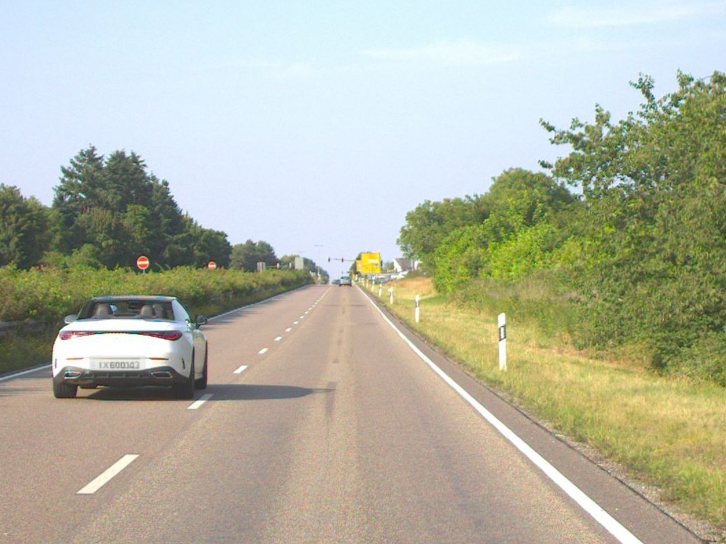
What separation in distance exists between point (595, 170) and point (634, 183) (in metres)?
0.90

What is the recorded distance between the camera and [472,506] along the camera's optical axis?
1654cm

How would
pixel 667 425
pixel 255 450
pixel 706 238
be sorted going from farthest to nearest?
pixel 706 238 → pixel 667 425 → pixel 255 450

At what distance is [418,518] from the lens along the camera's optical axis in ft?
51.4

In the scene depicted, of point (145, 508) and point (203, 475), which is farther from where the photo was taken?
point (203, 475)

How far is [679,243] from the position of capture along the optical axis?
146 feet

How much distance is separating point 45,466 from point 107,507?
11.7 feet

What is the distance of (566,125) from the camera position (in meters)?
48.9

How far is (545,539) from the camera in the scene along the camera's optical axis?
47.0 ft

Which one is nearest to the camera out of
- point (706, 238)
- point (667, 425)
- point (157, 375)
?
point (667, 425)

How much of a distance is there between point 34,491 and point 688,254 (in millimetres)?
30798

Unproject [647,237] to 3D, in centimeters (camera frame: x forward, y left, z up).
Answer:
(4672, -561, 68)

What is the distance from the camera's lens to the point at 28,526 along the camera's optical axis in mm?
14914

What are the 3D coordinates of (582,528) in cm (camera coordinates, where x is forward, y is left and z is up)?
(1493, -138, -161)

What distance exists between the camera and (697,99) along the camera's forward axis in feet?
159

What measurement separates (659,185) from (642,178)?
3.28ft

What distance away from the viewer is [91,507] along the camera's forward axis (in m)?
16.2

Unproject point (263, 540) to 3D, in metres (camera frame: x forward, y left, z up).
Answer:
(14.23, 0.60, -1.60)

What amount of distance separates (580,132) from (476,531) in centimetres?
3455

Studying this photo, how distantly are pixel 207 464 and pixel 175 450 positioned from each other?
6.05 feet

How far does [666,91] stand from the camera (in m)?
48.1

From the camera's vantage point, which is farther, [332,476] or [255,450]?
[255,450]

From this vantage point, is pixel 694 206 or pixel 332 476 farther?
pixel 694 206
